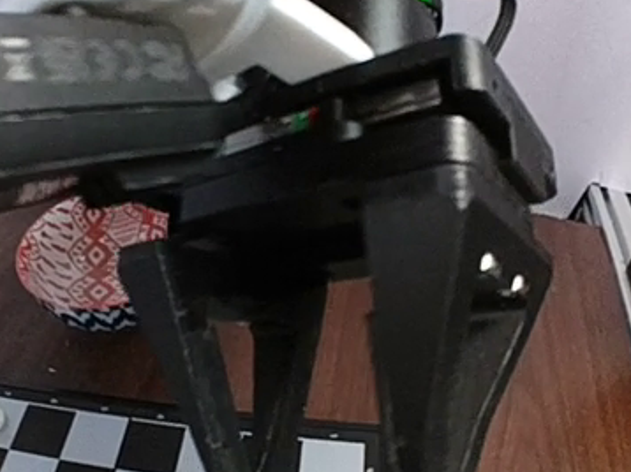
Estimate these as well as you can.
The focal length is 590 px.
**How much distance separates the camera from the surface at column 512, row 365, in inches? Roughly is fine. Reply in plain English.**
The camera is separated from the surface at column 512, row 365 by 5 inches.

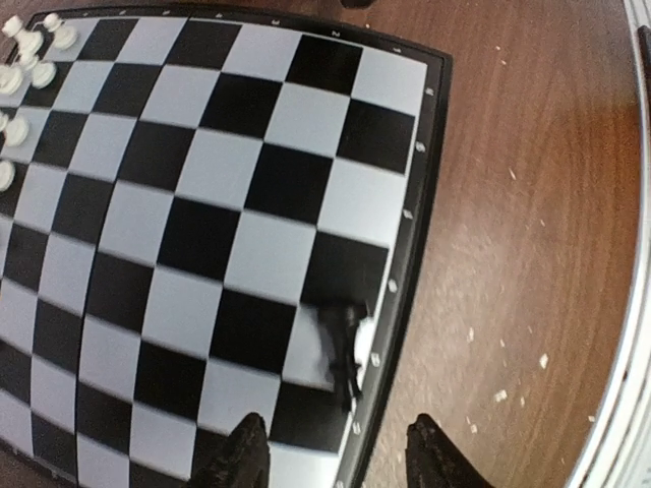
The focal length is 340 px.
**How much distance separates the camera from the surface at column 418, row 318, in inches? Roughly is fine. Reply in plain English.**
The camera is separated from the surface at column 418, row 318 by 6 inches.

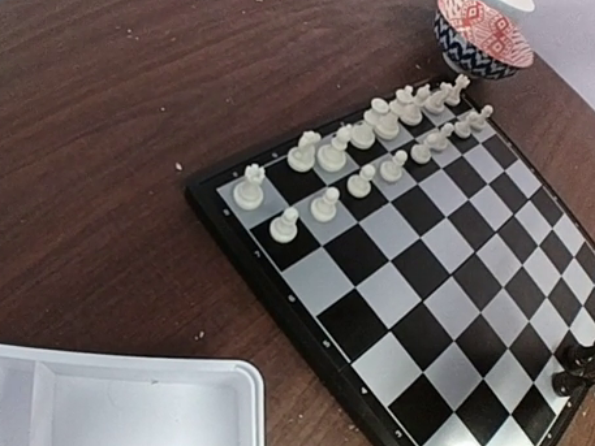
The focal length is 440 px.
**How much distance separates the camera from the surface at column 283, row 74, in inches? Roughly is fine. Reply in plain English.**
The camera is separated from the surface at column 283, row 74 by 14 inches.

